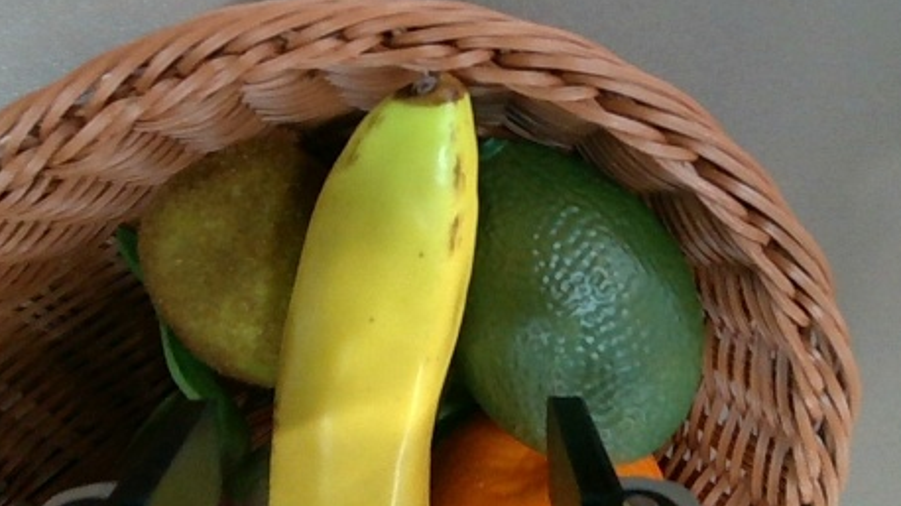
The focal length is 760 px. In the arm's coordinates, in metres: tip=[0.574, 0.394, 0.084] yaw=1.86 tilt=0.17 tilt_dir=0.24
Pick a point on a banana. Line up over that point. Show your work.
Banana: at (366, 402)
Spot straight below the gripper: (381, 426)
Gap right in the image ≈ -0.003 m
Gap up in the image ≈ 0.009 m
Image right, in the arm's axes = (cos(yaw), sin(yaw)) = (cos(1.86), sin(1.86)) = (-0.285, 0.958)
Image up, in the arm's axes = (-sin(yaw), cos(yaw)) = (-0.958, -0.285)
Move = gap right * image right + gap up * image up = -0.003 * (-0.285, 0.958) + 0.009 * (-0.958, -0.285) = (-0.008, -0.005) m
Target = tip + move = (0.574, 0.394) + (-0.008, -0.005) = (0.566, 0.389) m
Length of the move = sqrt((-0.008)^2 + (-0.005)^2) = 0.009 m
Lined up to begin with (within 0.02 m)? 0.009 < 0.02, so yes
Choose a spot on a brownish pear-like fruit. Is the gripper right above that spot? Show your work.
Brownish pear-like fruit: at (233, 254)
Spot straight below the gripper: (381, 426)
Gap right in the image ≈ -0.038 m
Gap up in the image ≈ 0.027 m
Image right, in the arm's axes = (cos(yaw), sin(yaw)) = (cos(1.86), sin(1.86)) = (-0.285, 0.958)
Image up, in the arm's axes = (-sin(yaw), cos(yaw)) = (-0.958, -0.285)
Move = gap right * image right + gap up * image up = -0.038 * (-0.285, 0.958) + 0.027 * (-0.958, -0.285) = (-0.015, -0.044) m
Target = tip + move = (0.574, 0.394) + (-0.015, -0.044) = (0.559, 0.350) m
Length of the move = sqrt((-0.015)^2 + (-0.044)^2) = 0.046 m
Lined up (within 0.02 m)? 0.046 >= 0.02, so no
